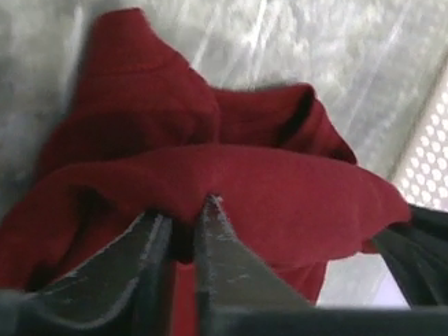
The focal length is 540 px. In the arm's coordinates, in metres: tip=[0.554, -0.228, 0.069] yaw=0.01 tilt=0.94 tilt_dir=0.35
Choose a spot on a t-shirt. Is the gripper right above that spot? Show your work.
T-shirt: pixel (225, 169)
Going straight down, the gripper lands at: (88, 147)
Error right in the image: about 0.019 m
Error up in the image: about -0.001 m
Image right, in the arm's axes = (cos(yaw), sin(yaw)) = (cos(0.01), sin(0.01)) = (1.000, 0.010)
Image up, in the arm's axes = (-sin(yaw), cos(yaw)) = (-0.010, 1.000)
Move = error right * image right + error up * image up = 0.019 * (1.000, 0.010) + (-0.001) * (-0.010, 1.000) = (0.019, -0.001) m
New position = tip + move = (0.554, -0.228) + (0.019, -0.001) = (0.573, -0.229) m
Length of the move = sqrt(0.019^2 + (-0.001)^2) = 0.019 m
Lined up (within 0.02 m)? 0.019 < 0.02, so yes
